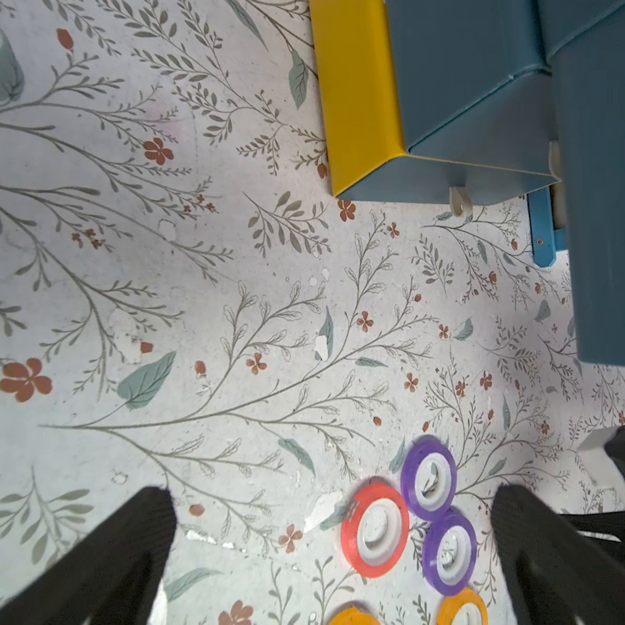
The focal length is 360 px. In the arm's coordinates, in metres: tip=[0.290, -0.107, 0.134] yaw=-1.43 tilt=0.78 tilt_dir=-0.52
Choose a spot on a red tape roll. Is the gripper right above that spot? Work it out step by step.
Red tape roll: pixel (373, 557)
Spot straight below the gripper: (223, 421)
Gap right in the picture ≈ 0.103 m
Gap up in the picture ≈ -0.095 m
Picture right, in the arm's axes = (cos(yaw), sin(yaw)) = (cos(-1.43), sin(-1.43)) = (0.140, -0.990)
Picture up, in the arm's axes = (-sin(yaw), cos(yaw)) = (0.990, 0.140)
Move = gap right × picture right + gap up × picture up = 0.103 × (0.140, -0.990) + (-0.095) × (0.990, 0.140) = (-0.080, -0.115) m
New position = tip + move = (0.290, -0.107) + (-0.080, -0.115) = (0.210, -0.222) m
Distance to move = √((-0.080)² + (-0.115)²) = 0.140 m
Lined up (within 0.02 m)? 0.140 ≥ 0.02, so no
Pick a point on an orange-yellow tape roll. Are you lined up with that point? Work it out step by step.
Orange-yellow tape roll: pixel (465, 603)
Spot straight below the gripper: (223, 421)
Gap right in the picture ≈ 0.195 m
Gap up in the picture ≈ -0.154 m
Picture right, in the arm's axes = (cos(yaw), sin(yaw)) = (cos(-1.43), sin(-1.43)) = (0.140, -0.990)
Picture up, in the arm's axes = (-sin(yaw), cos(yaw)) = (0.990, 0.140)
Move = gap right × picture right + gap up × picture up = 0.195 × (0.140, -0.990) + (-0.154) × (0.990, 0.140) = (-0.125, -0.215) m
New position = tip + move = (0.290, -0.107) + (-0.125, -0.215) = (0.165, -0.322) m
Distance to move = √((-0.125)² + (-0.215)²) = 0.249 m
Lined up (within 0.02 m)? 0.249 ≥ 0.02, so no
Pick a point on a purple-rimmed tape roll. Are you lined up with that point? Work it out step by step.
Purple-rimmed tape roll: pixel (450, 546)
Spot straight below the gripper: (223, 421)
Gap right in the picture ≈ 0.181 m
Gap up in the picture ≈ -0.108 m
Picture right, in the arm's axes = (cos(yaw), sin(yaw)) = (cos(-1.43), sin(-1.43)) = (0.140, -0.990)
Picture up, in the arm's axes = (-sin(yaw), cos(yaw)) = (0.990, 0.140)
Move = gap right × picture right + gap up × picture up = 0.181 × (0.140, -0.990) + (-0.108) × (0.990, 0.140) = (-0.082, -0.194) m
New position = tip + move = (0.290, -0.107) + (-0.082, -0.194) = (0.208, -0.301) m
Distance to move = √((-0.082)² + (-0.194)²) = 0.211 m
Lined up (within 0.02 m)? 0.211 ≥ 0.02, so no
